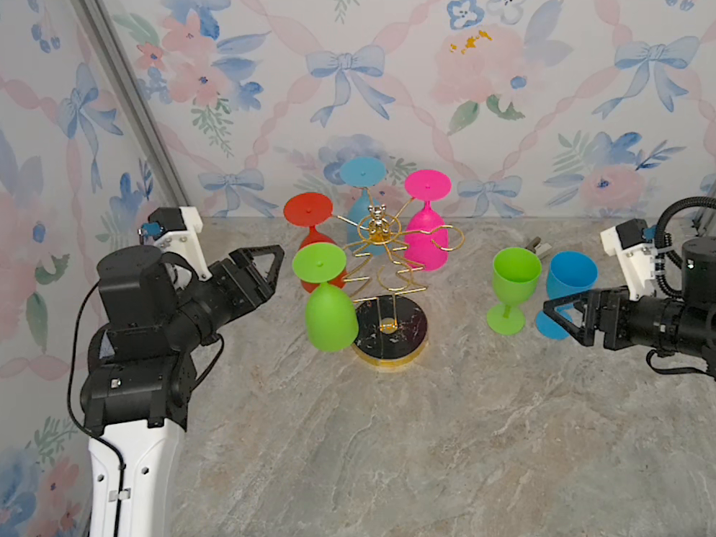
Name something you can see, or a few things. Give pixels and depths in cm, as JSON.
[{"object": "green wine glass on rack", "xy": [330, 318], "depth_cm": 81.8}, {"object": "red wine glass", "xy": [310, 210], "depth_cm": 82.7}, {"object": "gold wine glass rack", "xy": [391, 326], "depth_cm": 102.4}, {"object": "pink wine glass", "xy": [428, 232], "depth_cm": 80.7}, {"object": "teal wine glass", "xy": [362, 174], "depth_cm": 88.1}]
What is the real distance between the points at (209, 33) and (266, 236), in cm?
43.3
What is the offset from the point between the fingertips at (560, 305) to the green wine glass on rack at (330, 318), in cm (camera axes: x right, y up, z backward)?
-31.5, -2.6, -12.3
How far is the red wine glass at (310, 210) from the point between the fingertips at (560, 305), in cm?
39.7
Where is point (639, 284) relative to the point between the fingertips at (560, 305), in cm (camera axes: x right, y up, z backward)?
7.0, 2.8, 7.8
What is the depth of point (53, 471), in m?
0.80
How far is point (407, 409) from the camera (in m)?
0.95
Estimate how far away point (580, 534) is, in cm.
81.9
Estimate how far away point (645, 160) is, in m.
1.15
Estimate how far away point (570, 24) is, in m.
0.93
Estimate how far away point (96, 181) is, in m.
0.92
